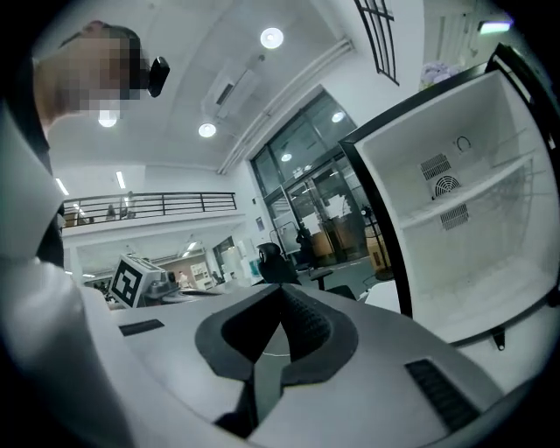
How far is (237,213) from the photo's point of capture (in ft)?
15.710

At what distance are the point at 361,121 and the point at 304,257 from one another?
12.374 ft

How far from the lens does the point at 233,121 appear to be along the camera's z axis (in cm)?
366.0

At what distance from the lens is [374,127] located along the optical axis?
0.554 feet

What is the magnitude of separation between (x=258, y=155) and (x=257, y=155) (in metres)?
0.046

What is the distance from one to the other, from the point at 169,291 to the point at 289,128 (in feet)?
15.647

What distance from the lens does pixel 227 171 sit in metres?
5.320

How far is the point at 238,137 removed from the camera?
4153 millimetres

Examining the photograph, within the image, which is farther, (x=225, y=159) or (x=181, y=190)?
(x=225, y=159)

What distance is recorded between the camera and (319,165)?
329.6 centimetres

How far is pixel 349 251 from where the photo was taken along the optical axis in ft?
10.064

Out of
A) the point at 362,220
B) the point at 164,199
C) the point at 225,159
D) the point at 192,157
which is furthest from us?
the point at 225,159

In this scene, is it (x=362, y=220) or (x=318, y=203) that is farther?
(x=318, y=203)

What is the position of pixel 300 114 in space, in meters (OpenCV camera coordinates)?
(0.595, -3.220, 3.438)

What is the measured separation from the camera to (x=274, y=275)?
40.77 inches

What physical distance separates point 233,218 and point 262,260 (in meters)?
3.984

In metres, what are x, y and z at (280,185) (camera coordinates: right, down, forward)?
(-0.025, -1.049, 4.154)

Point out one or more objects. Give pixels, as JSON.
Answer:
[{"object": "shelf", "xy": [474, 192]}]
